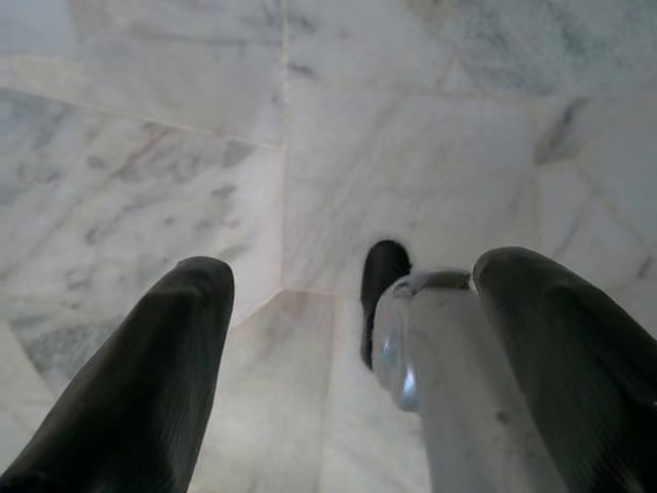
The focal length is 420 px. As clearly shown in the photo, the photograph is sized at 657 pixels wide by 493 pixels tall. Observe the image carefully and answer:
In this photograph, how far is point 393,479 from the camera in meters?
0.627

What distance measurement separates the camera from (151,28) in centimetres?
62.5

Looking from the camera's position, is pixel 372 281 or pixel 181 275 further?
pixel 372 281

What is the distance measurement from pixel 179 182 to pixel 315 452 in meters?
0.459

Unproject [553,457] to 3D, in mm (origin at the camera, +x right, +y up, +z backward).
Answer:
(38, -36, -71)

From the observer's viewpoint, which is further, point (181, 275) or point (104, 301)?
point (104, 301)

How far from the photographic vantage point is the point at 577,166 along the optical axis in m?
0.610

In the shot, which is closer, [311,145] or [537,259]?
[537,259]

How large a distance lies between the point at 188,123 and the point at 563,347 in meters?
0.645

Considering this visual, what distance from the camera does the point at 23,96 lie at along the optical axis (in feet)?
2.091

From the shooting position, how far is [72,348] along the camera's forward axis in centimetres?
64.1

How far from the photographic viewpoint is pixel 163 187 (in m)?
0.630

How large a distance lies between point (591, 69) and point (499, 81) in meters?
0.136

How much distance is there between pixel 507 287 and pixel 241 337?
58.4 cm

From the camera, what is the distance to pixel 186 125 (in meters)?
0.626

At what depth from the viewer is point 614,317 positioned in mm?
67

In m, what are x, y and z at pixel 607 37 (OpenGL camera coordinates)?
(0.403, 0.307, -0.607)

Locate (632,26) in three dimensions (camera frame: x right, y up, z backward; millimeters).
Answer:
(439, 322, -605)

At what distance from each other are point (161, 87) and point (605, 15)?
665 millimetres

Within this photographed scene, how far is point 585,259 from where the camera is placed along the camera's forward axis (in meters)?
0.613

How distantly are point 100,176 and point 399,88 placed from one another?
1.550ft
